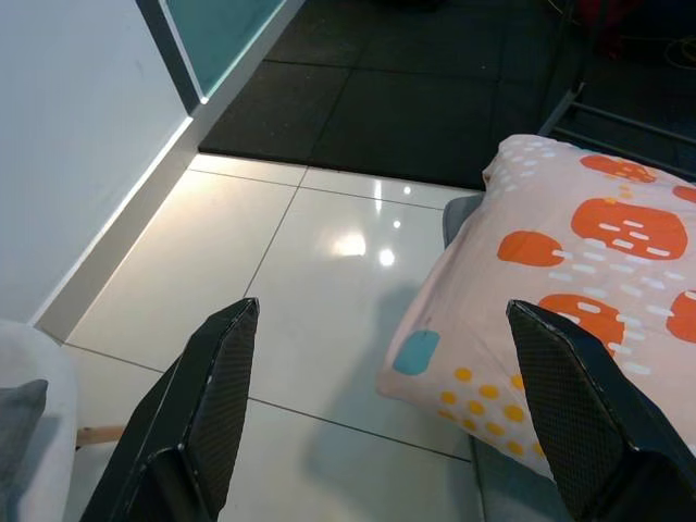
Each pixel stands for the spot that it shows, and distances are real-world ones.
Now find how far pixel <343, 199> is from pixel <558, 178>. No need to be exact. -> approx 693 millimetres
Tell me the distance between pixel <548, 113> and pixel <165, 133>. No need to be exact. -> Around 1008 millimetres, point to point.
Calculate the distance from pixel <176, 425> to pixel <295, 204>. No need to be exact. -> Close to 1082 millimetres.
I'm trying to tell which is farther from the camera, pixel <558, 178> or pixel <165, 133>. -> Probably pixel <165, 133>.
